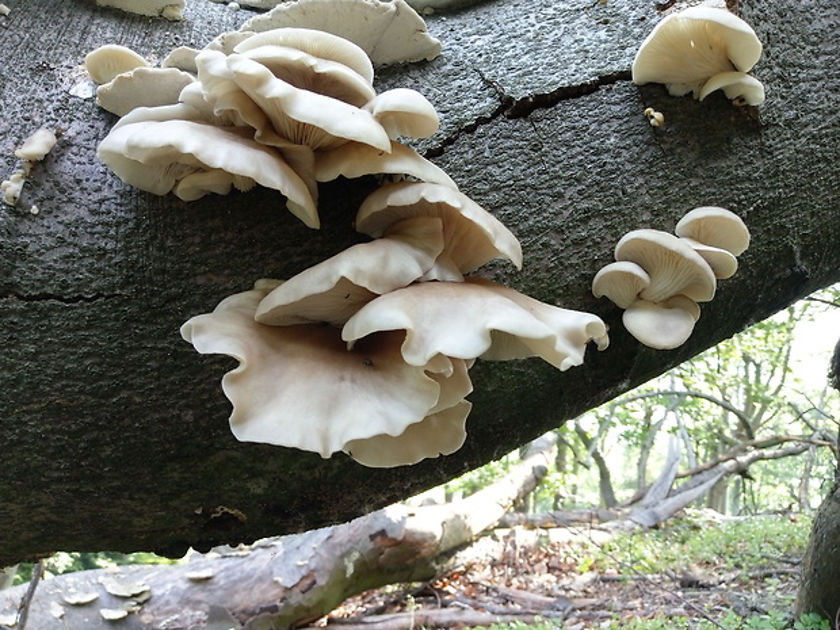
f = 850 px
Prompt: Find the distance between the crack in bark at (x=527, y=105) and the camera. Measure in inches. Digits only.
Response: 19.2

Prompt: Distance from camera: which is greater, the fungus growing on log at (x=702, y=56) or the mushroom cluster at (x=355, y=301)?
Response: fungus growing on log

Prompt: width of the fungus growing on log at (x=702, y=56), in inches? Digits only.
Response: 2.6

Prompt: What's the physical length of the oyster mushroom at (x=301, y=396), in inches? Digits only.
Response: 5.0

